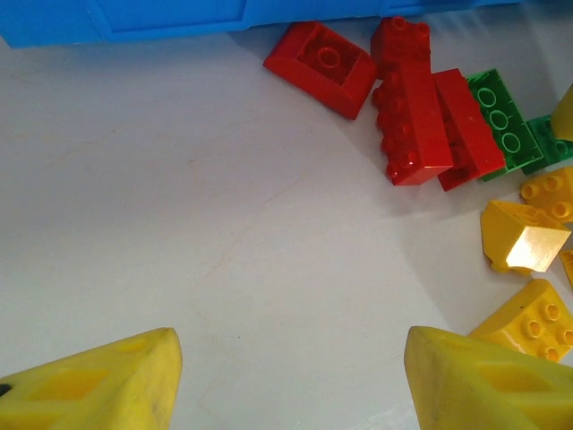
**Which way must the green brick at (514, 138) move to reach the red studded plastic brick at (317, 60), left or right?
A: left B: right**
A

**In camera terms, the target is the red studded plastic brick at (317, 60): what left/right, up/down and forward/back move should the red lego at (398, 40) make to get there?
A: left: 0.051 metres; down: 0.019 metres; back: 0.015 metres B: right: 0.051 metres; down: 0.019 metres; back: 0.015 metres**
A

**The green brick at (514, 138) doesn't move. Which direction in the frame, up or down, does the red studded plastic brick at (317, 60) have to travel to reach it?
A: up B: down**
B

**Is the 0.019 metres opening of the gripper too small for the red studded plastic brick at (317, 60)?
A: Yes B: No**
A

